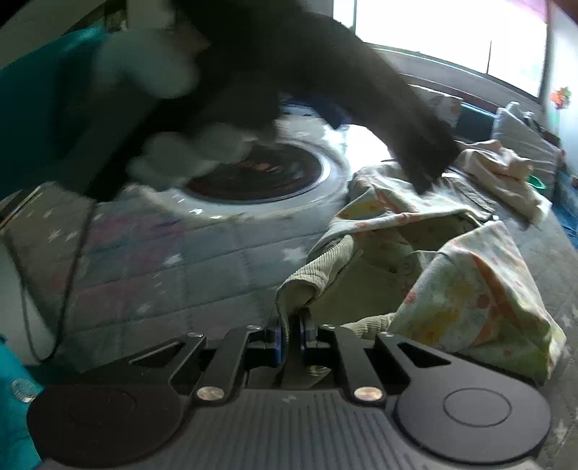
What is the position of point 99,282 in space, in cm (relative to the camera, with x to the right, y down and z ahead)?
(-18.6, 3.1, 21.5)

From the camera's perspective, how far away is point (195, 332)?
186mm

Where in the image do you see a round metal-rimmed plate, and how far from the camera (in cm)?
(260, 173), 38.3 cm

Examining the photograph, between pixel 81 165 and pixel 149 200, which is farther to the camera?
pixel 149 200

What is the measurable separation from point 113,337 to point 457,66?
2.894 meters

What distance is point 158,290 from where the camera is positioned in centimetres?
21.5

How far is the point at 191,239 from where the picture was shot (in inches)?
10.45

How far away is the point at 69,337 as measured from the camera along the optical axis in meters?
0.168

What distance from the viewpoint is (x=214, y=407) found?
0.172 ft

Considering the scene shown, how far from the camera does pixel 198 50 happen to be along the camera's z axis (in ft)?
0.273

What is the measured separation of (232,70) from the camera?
9.4cm

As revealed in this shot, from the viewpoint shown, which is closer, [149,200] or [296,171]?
[149,200]

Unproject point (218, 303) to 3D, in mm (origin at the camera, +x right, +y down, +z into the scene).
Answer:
(-56, 42, 207)

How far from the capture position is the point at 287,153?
0.443 m

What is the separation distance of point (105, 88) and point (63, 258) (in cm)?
25.2

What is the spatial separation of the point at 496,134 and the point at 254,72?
197.5cm

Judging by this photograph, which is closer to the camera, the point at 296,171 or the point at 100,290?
the point at 100,290
